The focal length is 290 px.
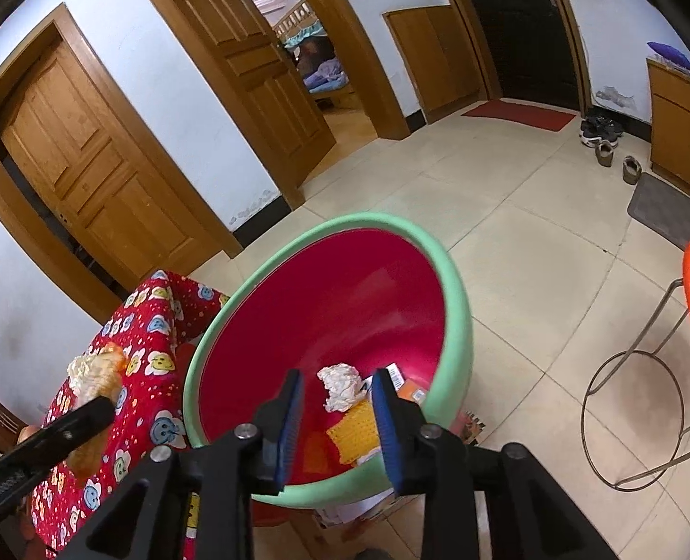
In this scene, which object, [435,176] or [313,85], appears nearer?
[435,176]

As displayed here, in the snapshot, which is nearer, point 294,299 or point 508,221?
point 294,299

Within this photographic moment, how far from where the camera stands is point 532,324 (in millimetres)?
638

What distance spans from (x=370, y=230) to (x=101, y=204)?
1.83 metres

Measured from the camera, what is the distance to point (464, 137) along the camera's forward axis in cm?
148.2

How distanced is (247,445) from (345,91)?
3466mm

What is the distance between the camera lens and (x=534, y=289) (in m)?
0.70

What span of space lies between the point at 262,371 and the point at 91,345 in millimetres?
374

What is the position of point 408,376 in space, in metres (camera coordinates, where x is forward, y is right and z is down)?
(0.377, 0.088, 0.131)

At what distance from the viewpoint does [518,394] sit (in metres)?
0.54

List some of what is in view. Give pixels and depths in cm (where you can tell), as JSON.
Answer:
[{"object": "orange carton", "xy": [408, 391]}, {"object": "packet", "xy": [91, 391]}, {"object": "yellow wrapper", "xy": [355, 432], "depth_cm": 34.2}, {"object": "crumpled white tissue", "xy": [341, 384], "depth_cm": 35.5}, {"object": "grey mat", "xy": [671, 207]}, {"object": "basin", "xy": [458, 307], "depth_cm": 15.5}]

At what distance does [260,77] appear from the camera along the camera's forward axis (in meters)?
1.50

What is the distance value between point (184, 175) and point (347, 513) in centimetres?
150.1

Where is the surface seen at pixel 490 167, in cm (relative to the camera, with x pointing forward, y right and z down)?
(118.7, 69.5, -55.1)

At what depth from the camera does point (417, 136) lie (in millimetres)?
1728

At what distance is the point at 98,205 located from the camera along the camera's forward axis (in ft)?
4.05

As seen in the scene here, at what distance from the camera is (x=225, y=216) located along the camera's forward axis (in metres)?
1.46

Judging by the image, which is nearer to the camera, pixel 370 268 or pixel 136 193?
pixel 370 268
